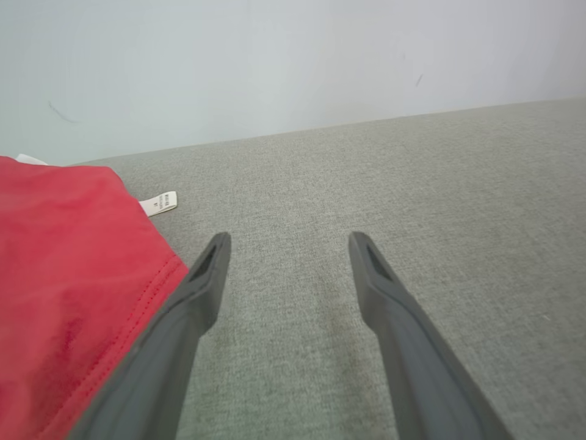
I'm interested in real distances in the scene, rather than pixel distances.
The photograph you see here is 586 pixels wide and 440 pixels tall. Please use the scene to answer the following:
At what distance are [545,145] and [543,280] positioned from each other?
0.526 feet

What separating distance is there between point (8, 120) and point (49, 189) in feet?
1.148

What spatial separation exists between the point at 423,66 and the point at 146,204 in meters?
0.465

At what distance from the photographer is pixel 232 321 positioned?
133mm

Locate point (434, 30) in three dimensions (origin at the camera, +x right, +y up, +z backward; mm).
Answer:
(213, 285, -440)

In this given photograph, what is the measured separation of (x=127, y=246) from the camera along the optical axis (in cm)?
14.7

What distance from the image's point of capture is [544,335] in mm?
118

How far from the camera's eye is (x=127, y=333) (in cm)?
11.7

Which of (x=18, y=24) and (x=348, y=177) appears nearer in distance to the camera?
(x=348, y=177)

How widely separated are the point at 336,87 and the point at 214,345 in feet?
1.445

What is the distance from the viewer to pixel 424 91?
49.2 cm

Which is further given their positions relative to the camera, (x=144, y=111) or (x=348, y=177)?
(x=144, y=111)

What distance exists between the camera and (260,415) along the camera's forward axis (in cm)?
10.5

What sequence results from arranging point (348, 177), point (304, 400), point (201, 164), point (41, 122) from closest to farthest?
1. point (304, 400)
2. point (348, 177)
3. point (201, 164)
4. point (41, 122)

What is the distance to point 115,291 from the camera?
0.411 ft

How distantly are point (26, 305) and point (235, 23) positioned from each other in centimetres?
41.3

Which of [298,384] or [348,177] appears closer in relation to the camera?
[298,384]

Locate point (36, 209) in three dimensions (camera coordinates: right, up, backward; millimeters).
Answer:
(-167, 7, -186)

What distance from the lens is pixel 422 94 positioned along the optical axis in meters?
0.494

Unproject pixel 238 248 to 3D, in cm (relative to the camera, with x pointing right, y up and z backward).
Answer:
(-3.1, -1.6, -16.8)

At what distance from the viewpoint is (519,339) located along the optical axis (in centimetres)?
11.8

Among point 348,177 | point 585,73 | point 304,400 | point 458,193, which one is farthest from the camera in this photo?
point 585,73

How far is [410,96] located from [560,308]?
0.448 meters
